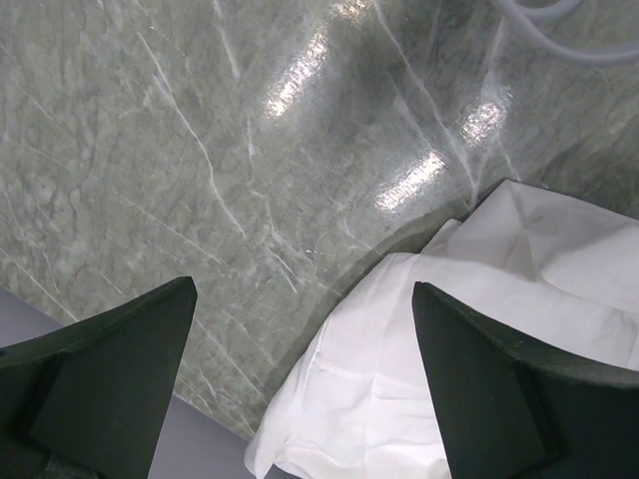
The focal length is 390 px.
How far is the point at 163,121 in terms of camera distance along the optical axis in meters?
0.233

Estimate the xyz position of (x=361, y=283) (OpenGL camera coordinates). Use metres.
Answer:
(0.028, -0.026, -0.248)

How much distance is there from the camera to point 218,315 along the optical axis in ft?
1.047

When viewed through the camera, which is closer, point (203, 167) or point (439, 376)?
point (439, 376)

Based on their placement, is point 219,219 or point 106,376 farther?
point 219,219

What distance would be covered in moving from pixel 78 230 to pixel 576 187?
0.335m

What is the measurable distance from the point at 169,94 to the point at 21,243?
8.18 inches

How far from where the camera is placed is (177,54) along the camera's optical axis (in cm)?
20.9

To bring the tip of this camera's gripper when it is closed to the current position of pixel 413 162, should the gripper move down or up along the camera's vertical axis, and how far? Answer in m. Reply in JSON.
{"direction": "up", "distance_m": 0.062}

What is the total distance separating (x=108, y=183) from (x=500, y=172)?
24.9cm

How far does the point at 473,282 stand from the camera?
0.646 feet

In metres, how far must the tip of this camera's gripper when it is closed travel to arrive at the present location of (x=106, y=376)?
0.075

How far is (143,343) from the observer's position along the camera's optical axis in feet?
0.354

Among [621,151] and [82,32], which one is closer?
[621,151]

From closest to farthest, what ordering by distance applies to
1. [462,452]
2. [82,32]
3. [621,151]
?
[462,452]
[621,151]
[82,32]

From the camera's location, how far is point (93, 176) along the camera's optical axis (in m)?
0.266

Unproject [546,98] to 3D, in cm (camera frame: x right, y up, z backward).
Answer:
(10.9, 6.9, -18.5)

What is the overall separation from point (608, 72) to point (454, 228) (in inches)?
3.94

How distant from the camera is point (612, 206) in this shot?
20.5 cm

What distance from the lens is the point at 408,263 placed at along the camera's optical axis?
0.731 feet

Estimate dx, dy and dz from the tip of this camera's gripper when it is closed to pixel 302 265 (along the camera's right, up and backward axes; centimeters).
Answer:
(-0.5, 0.1, -12.3)

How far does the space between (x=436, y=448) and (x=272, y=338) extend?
16.6cm

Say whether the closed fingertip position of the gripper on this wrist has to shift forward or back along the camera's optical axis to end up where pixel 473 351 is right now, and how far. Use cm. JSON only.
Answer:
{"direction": "back", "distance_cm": 5.9}

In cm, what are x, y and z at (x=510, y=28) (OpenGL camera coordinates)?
(8.6, 9.5, -17.2)

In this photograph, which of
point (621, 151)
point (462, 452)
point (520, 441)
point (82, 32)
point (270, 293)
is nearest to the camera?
point (520, 441)

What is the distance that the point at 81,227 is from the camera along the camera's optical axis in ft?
0.970

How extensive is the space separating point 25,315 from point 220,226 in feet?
0.942
